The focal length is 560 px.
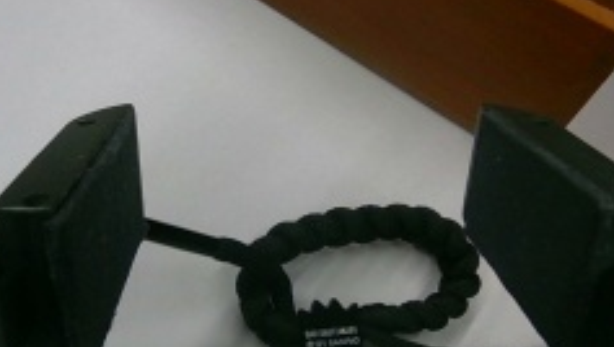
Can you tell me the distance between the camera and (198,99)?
0.562 ft

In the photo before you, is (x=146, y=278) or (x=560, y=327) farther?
(x=146, y=278)

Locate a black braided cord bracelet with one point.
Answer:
(358, 278)

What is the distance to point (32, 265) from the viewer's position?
6.9 centimetres

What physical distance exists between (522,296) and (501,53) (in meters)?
0.082

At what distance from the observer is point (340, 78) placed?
184mm

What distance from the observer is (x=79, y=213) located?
7.3 cm

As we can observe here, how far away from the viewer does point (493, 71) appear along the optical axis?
159 millimetres

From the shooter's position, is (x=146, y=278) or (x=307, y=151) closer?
(x=146, y=278)

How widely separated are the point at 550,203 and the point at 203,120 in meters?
0.108

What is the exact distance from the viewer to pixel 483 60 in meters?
0.159

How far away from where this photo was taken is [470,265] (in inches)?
5.69

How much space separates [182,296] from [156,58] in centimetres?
8.1

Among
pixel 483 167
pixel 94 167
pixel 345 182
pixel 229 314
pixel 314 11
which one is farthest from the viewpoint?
pixel 314 11

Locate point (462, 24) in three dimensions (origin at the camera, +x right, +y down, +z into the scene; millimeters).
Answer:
(42, -41, 156)

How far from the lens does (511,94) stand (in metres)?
0.160

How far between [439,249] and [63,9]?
143 millimetres

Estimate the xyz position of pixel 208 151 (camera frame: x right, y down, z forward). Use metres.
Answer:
(-0.029, -0.006, 0.161)
